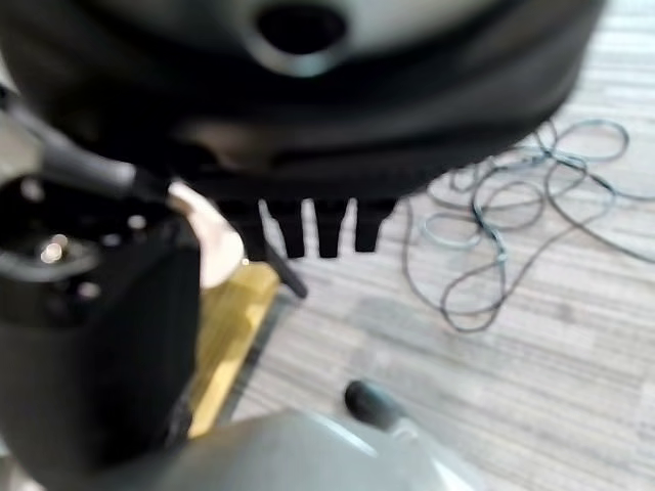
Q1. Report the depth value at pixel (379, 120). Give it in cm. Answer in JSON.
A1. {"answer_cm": 5.5}

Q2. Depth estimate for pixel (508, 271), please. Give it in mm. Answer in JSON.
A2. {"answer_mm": 560}

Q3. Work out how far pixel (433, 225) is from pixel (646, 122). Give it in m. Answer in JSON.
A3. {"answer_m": 0.456}

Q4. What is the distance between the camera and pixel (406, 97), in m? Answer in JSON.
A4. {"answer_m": 0.052}

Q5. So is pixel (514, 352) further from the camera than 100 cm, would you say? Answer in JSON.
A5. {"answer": false}

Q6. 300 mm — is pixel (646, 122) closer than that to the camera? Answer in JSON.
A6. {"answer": false}

